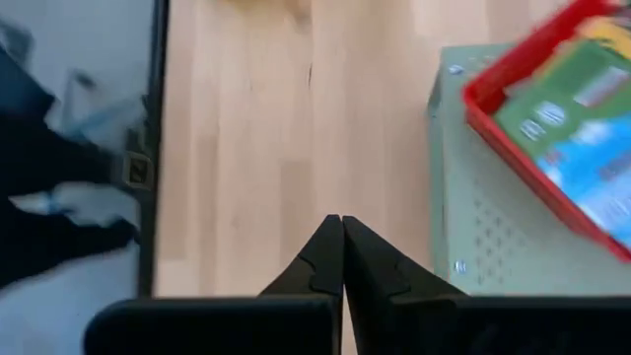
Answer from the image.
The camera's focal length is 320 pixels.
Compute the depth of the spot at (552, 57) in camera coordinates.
Roughly 0.232 m
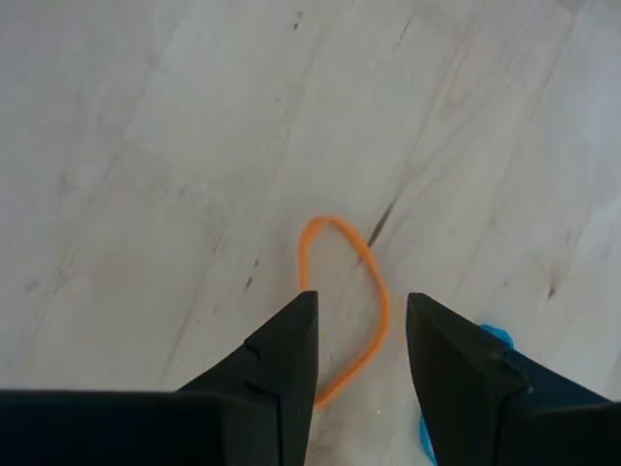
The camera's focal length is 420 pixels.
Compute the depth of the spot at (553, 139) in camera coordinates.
Roughly 0.183 m
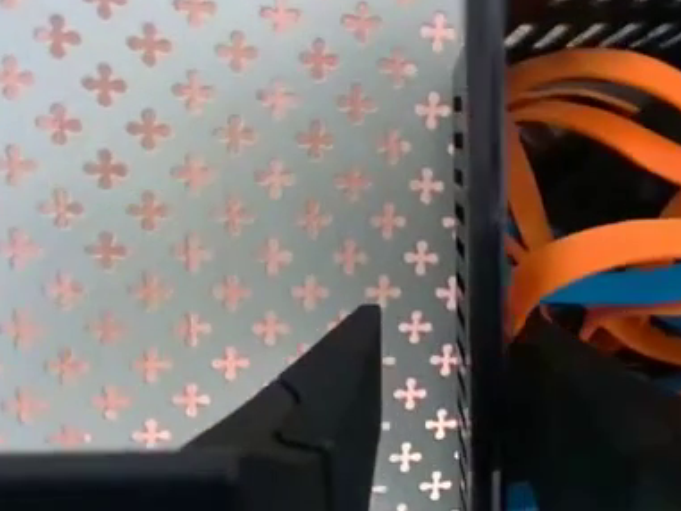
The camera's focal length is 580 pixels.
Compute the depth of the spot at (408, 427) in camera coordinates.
Roughly 0.134 m
